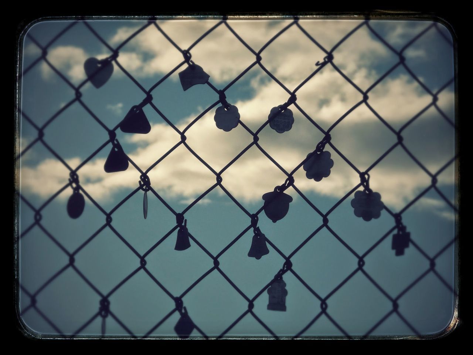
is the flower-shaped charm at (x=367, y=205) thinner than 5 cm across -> yes
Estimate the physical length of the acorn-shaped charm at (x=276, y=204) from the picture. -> 3.4 cm
